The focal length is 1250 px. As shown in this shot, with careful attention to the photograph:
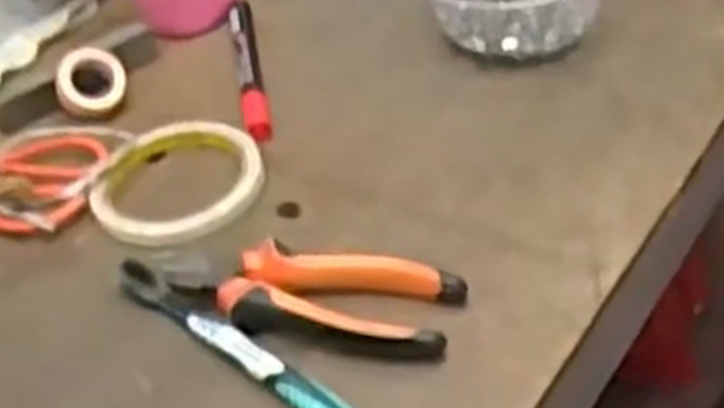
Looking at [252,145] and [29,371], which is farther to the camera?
[252,145]

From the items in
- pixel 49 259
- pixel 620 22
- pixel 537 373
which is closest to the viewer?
pixel 537 373

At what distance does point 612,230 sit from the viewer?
63.7cm

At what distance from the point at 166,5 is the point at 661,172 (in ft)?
1.08

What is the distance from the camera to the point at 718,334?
144.3cm

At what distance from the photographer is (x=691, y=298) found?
141.2cm

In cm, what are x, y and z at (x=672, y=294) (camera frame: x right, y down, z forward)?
(35.1, 10.2, 139.2)

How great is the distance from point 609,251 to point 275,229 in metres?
0.18

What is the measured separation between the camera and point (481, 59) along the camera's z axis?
0.77 m

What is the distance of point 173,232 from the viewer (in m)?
0.68

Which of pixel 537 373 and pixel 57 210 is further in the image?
pixel 57 210

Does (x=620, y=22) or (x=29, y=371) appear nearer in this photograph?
(x=29, y=371)

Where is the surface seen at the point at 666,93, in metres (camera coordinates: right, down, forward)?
(0.178, -0.065, 0.720)

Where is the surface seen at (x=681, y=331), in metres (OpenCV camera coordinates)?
(0.361, 0.144, 1.393)

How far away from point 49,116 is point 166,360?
0.23 m

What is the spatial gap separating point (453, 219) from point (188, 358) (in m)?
0.15

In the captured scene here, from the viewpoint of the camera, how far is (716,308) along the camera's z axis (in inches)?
56.96

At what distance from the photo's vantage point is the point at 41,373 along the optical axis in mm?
631

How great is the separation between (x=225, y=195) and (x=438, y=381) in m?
0.18

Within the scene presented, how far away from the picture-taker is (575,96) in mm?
728

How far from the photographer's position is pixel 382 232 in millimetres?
663

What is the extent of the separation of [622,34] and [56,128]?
344mm

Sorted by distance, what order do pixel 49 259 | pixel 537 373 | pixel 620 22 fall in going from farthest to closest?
pixel 620 22 > pixel 49 259 > pixel 537 373
